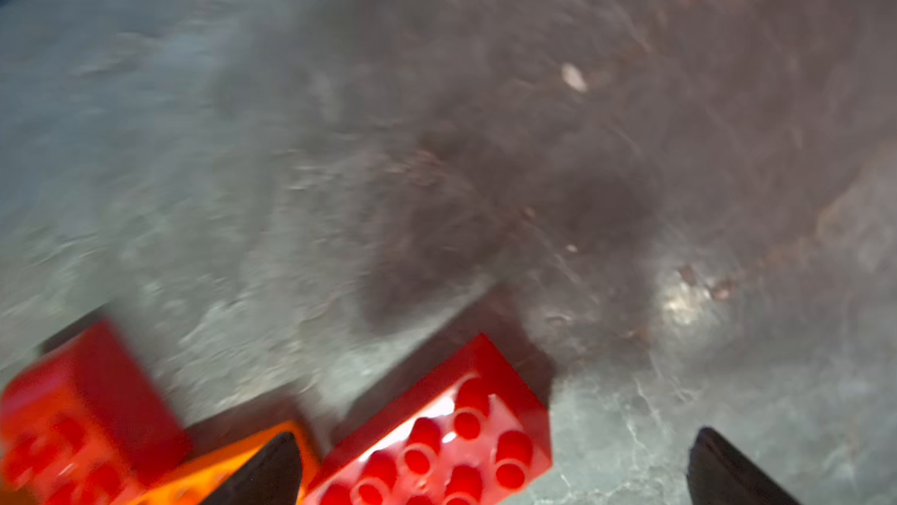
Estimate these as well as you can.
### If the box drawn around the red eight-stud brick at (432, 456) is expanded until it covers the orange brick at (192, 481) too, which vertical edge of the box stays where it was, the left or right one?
Right

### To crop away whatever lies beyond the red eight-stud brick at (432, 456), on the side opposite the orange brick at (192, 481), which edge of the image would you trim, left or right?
Right

